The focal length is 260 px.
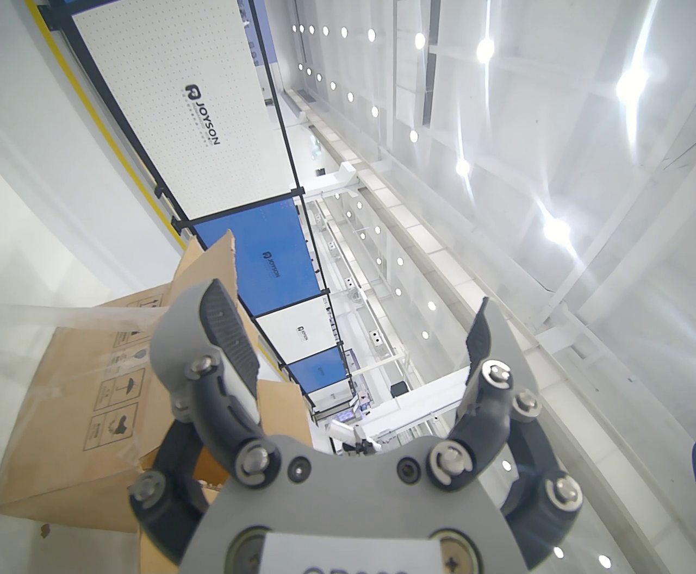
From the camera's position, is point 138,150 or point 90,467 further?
point 138,150

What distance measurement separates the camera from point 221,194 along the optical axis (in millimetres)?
2287

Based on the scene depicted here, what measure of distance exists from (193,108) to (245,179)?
613 mm

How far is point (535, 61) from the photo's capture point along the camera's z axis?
3.157m

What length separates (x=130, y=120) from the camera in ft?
5.631

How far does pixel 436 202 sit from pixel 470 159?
1.141 metres

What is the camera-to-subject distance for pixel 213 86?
1754mm

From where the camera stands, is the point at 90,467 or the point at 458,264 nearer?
the point at 90,467

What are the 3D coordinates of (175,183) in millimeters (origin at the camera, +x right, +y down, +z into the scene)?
(-1501, -864, 2102)

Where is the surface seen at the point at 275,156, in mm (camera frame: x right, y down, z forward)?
(-694, -1141, 2234)

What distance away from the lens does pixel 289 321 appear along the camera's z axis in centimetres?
387.4

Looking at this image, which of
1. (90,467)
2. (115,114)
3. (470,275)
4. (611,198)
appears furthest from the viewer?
(470,275)

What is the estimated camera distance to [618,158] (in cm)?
285.3

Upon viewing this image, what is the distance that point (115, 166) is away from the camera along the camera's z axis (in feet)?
5.395

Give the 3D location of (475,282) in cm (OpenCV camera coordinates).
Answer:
(262.6, -10.9, 565.3)

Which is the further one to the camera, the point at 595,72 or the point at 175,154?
the point at 595,72

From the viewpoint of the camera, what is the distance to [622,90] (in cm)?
244.7

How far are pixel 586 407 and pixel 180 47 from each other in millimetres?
6613

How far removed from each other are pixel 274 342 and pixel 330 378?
6.211 ft

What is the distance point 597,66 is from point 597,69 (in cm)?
2.9

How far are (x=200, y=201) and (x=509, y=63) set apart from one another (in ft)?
14.802

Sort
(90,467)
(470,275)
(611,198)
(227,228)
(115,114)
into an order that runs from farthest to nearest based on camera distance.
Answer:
(470,275)
(611,198)
(227,228)
(115,114)
(90,467)

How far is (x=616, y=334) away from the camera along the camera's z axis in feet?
11.330
